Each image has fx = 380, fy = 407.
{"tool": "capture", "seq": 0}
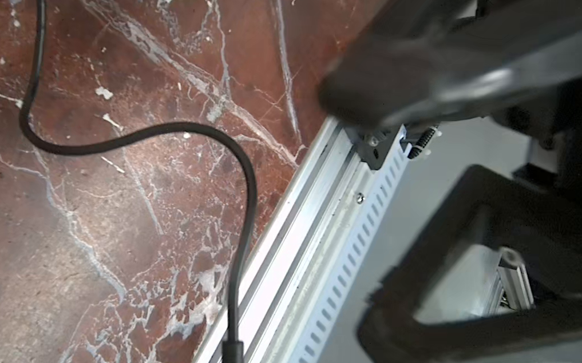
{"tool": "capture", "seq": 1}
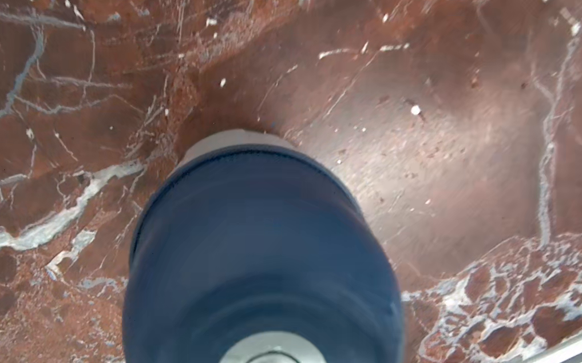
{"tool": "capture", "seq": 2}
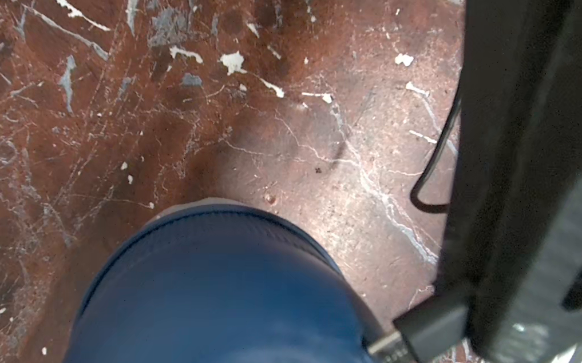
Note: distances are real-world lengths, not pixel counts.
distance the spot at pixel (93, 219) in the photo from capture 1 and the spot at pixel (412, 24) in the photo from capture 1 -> 7.2 inches.
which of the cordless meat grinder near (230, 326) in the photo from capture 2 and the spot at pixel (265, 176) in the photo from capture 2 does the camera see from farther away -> The spot at pixel (265, 176) in the photo from capture 2.
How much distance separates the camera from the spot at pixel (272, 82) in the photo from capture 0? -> 11.2 inches.
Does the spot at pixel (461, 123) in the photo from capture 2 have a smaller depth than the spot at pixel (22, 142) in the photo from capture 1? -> Yep.
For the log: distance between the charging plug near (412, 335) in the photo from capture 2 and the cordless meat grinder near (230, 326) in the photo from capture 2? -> 1.3 inches.
